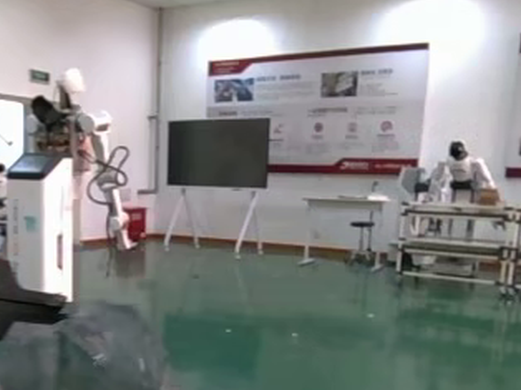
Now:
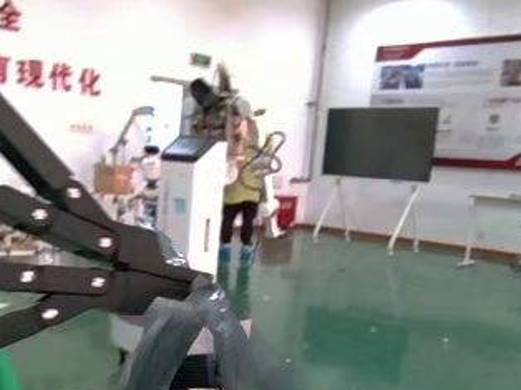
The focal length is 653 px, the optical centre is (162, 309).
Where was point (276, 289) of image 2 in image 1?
[133, 300]
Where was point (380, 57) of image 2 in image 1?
[213, 71]
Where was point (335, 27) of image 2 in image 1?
[169, 43]
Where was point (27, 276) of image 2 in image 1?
out of view
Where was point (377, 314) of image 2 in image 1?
[230, 316]
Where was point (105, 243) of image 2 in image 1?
out of view
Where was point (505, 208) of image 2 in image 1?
[335, 208]
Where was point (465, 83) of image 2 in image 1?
[290, 95]
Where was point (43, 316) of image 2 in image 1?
out of view
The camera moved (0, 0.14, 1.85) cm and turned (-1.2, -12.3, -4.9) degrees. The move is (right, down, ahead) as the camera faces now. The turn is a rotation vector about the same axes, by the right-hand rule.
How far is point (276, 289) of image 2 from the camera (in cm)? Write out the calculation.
In image 1: (133, 300)
Lens distortion: small
With the camera's turn undone = (133, 300) rotated by (1.2, 12.3, 4.9) degrees = (276, 290)
Disparity in y = 290 − 289 = 1 px, too small to triangulate
Depth by eye ≈ 510.9 cm
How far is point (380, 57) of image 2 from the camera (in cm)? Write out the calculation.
In image 1: (213, 71)
Lens distortion: small
With the camera's turn undone = (213, 71) rotated by (1.2, 12.3, 4.9) degrees = (382, 56)
Disparity in x = 382 − 380 = 2 px, too small to triangulate
Depth by eye ≈ 683.6 cm
